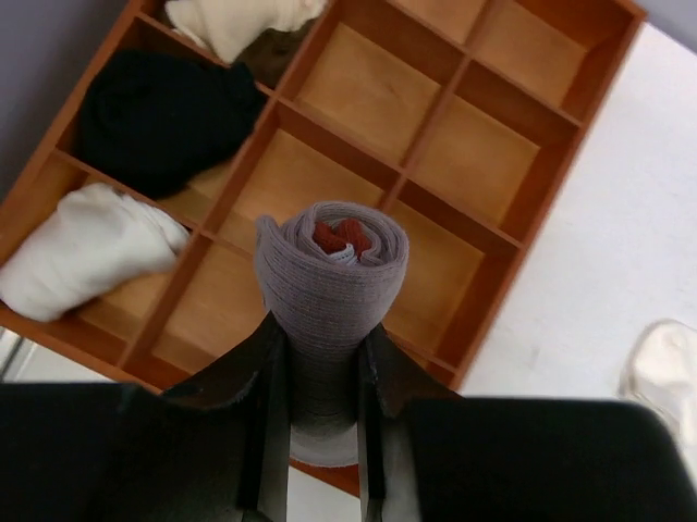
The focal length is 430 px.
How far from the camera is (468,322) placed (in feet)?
0.878

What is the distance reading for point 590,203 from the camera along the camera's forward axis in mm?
313

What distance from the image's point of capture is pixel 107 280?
0.224 m

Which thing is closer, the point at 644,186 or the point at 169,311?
the point at 169,311

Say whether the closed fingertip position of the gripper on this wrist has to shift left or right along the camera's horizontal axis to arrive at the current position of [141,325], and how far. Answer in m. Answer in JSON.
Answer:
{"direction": "left", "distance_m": 0.102}

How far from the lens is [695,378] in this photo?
1.048 ft

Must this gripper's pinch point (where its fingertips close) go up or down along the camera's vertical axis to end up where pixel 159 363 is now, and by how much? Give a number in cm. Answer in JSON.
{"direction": "down", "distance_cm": 4.2}

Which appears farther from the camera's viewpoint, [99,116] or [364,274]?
[99,116]

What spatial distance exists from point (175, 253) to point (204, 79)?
0.310ft

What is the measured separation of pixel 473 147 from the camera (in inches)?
11.57

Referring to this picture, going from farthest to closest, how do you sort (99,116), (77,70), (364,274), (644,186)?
(644,186) → (77,70) → (99,116) → (364,274)

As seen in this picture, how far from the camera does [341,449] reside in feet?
0.454

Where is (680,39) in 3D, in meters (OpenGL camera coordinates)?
(0.254, 0.171, -0.322)

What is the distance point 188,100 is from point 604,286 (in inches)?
12.12

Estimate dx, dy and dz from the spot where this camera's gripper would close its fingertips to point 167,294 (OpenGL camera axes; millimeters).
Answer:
(-94, 1, -86)

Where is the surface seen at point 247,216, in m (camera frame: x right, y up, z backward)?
(-0.062, 0.030, -0.269)

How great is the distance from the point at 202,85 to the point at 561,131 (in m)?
0.219

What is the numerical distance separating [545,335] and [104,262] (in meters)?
0.287

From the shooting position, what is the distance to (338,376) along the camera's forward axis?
0.395 feet

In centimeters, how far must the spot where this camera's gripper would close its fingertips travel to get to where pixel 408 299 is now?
14.5

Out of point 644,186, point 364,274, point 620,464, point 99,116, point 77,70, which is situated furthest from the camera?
point 644,186

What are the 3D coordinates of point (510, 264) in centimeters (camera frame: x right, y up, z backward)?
(9.9, -0.1, -25.6)

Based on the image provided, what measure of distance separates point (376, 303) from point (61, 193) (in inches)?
8.18

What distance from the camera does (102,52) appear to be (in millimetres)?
215

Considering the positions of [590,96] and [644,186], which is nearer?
[590,96]

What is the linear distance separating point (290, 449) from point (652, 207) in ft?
1.086

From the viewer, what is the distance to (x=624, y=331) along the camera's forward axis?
31.6 cm
